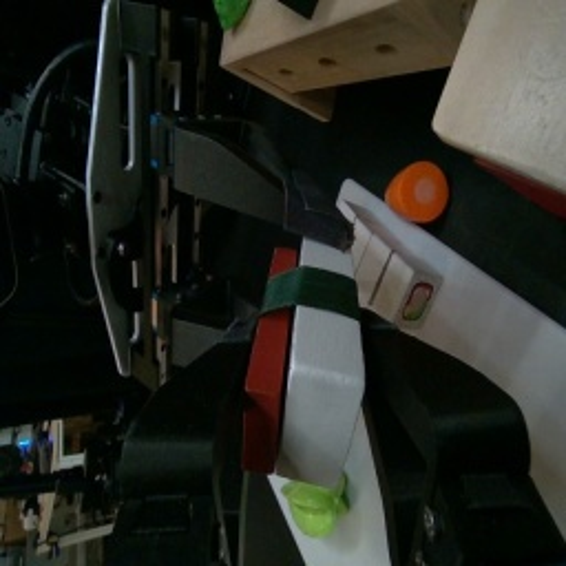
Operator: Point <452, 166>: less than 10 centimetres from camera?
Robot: nope
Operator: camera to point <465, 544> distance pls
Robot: 0.064 metres
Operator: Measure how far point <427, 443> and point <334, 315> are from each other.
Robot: 0.041 metres
